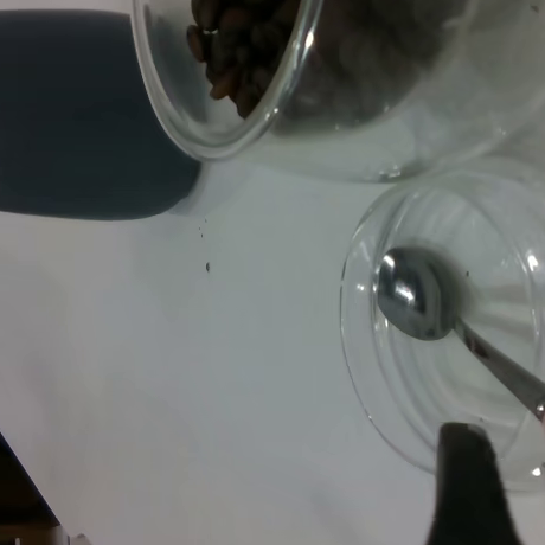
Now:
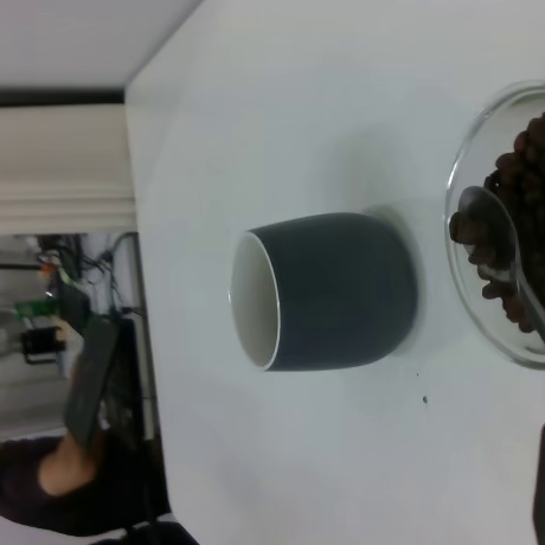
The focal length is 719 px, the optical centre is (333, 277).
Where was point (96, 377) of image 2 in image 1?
out of view
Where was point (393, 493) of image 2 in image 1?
[176, 380]
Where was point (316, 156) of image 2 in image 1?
out of view
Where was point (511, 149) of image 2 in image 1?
out of view
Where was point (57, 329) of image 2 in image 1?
out of view
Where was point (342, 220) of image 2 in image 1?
[106, 21]
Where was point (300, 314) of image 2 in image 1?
[24, 131]
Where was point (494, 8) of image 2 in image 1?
out of view
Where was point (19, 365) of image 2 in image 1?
out of view
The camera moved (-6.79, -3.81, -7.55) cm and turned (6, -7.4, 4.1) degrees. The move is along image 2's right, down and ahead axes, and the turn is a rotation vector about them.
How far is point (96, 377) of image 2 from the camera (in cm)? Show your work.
In image 1: out of view, so can't triangulate
Estimated depth ≈ 149.5 cm
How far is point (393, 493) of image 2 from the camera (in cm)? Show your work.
In image 1: (176, 380)
Lens distortion: small
Corrected for the turn = (176, 380) rotated by (-6, 7.4, -4.1) degrees = (279, 463)
Parallax in x = 279 − 393 = -114 px
Pixels from centre = 279 − 333 = -54 px
Depth = (focal length × move right − pixels from centre × move ahead) / parallax = (719 × (-6.79) − (-54) × (-7.55)) / (-114) = (-4882.01 − 407.7) / (-114) = -5289.71 / (-114) = 46.4 cm
